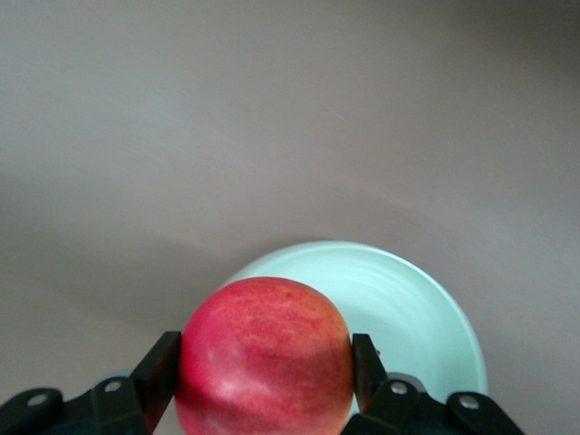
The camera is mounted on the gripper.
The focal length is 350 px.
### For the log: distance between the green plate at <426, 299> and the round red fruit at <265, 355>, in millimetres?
about 182 millimetres

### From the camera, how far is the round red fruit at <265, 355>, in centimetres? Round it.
about 13 centimetres

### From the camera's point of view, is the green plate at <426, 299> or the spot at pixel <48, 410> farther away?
the green plate at <426, 299>

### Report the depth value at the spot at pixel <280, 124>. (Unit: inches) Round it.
about 11 inches

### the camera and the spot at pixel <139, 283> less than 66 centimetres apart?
yes

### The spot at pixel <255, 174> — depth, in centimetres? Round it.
about 29 centimetres

